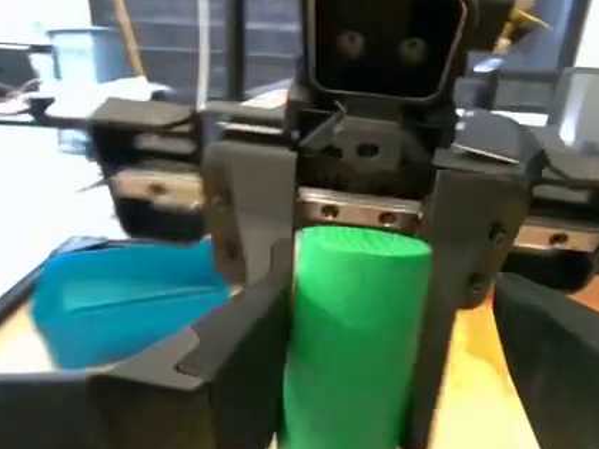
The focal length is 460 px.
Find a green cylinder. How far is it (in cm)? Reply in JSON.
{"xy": [362, 265], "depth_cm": 8.9}
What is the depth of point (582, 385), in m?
0.071
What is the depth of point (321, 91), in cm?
15.7
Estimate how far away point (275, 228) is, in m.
0.140
